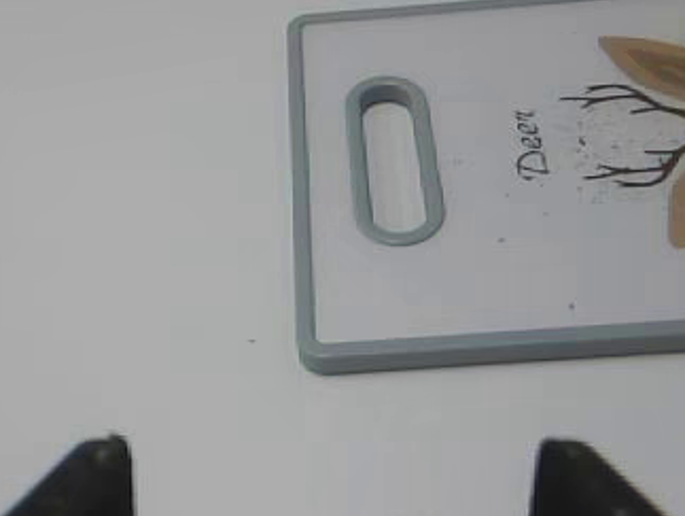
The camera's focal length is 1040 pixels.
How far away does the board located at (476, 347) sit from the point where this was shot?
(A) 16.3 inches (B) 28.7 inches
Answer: A
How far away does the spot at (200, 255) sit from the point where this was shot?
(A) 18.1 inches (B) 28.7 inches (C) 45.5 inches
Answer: A
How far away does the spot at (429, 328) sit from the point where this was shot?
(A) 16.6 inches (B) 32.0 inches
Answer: A
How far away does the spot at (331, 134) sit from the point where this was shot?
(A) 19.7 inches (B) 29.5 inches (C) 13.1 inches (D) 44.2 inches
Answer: A
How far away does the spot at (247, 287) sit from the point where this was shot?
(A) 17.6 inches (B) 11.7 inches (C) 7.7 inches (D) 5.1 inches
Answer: A
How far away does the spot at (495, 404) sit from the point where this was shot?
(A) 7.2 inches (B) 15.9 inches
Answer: B
